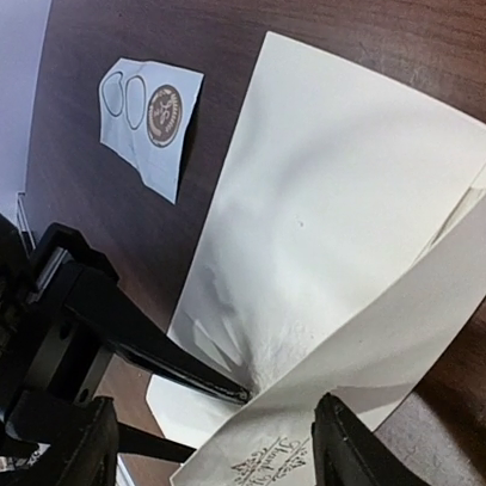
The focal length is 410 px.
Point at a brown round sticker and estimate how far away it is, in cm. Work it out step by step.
Pixel: (164, 110)
Edges: (164, 85), (164, 146)
Size in the image = 146 - 85 = 61 px
Physical size: about 3.3 cm
Distance from the camera = focal length * physical size / size in the image = 410 * 3.3 / 61 = 22.2 cm
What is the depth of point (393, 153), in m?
0.103
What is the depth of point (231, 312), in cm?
16.4
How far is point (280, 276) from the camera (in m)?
0.140
